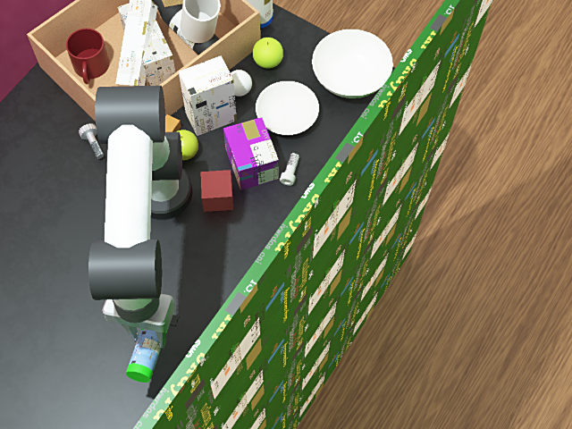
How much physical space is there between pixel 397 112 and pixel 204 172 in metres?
0.530

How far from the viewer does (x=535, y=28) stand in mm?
3175

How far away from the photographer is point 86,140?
1972mm

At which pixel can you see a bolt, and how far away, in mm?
(90, 135), 1947 mm

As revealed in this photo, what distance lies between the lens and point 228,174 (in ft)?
6.131

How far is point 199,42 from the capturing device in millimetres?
2000

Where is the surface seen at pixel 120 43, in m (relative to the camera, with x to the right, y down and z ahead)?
(-0.378, -0.390, 2.080)

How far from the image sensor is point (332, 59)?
80.85 inches

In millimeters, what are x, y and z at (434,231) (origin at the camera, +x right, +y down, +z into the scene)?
(462, 54, 2834)

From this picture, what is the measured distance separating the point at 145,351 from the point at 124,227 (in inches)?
11.97

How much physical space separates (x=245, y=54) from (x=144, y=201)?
721mm

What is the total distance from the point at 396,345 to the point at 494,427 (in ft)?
1.173

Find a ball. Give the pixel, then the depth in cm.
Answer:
[241,82], 197.8 cm

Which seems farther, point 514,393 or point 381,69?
point 514,393

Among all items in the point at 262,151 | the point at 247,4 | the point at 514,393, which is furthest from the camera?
the point at 514,393

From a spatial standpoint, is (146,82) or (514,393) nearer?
(146,82)

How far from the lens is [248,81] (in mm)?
1987

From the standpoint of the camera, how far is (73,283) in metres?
1.829

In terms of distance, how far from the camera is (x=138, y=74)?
1938 mm
